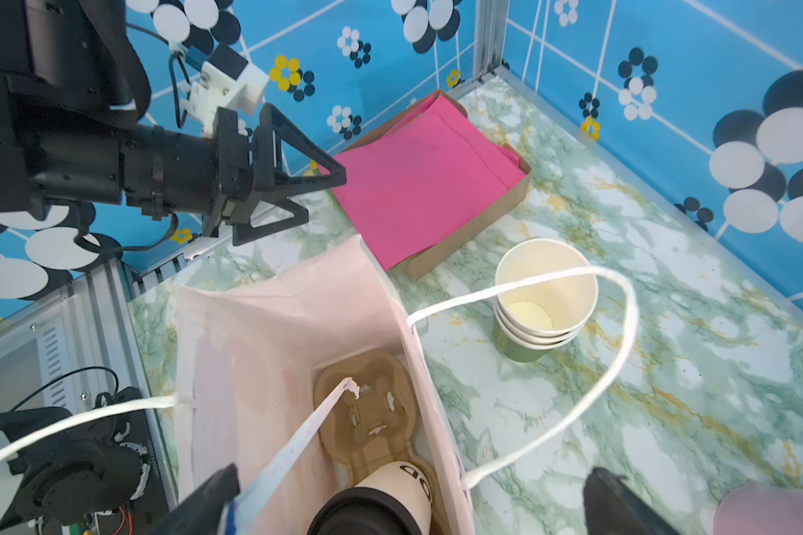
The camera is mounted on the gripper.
Which is nearer the gripper: the bag at (261, 335), or the brown pulp cup holder at (368, 430)?
bag

